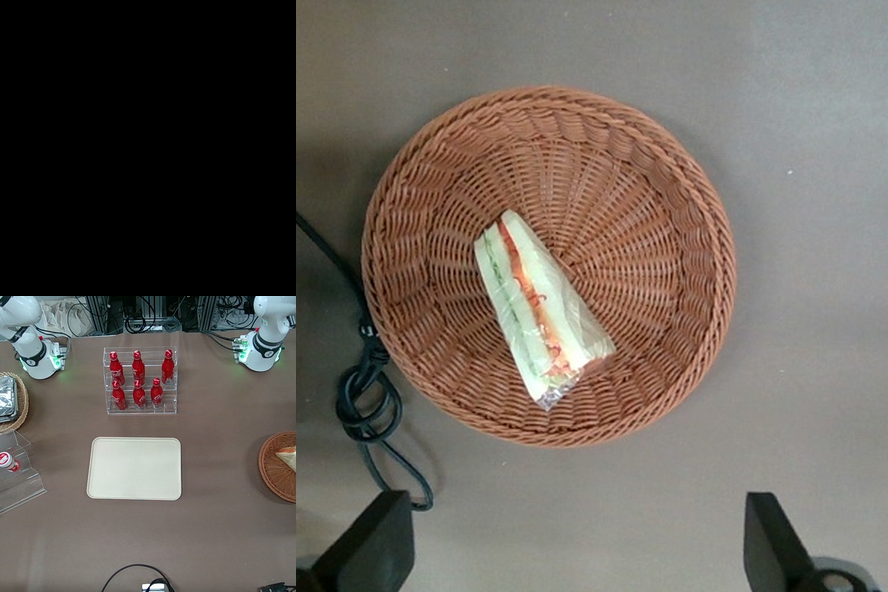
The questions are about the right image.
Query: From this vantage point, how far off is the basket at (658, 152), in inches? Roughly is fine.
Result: About 17 inches
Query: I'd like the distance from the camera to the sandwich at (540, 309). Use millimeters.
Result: About 416 millimeters
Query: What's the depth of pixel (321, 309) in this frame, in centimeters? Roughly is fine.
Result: About 53 centimeters
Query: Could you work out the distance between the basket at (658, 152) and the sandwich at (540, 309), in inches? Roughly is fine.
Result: About 6 inches
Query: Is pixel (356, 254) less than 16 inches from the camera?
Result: No
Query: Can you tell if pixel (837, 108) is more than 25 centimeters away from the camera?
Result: Yes
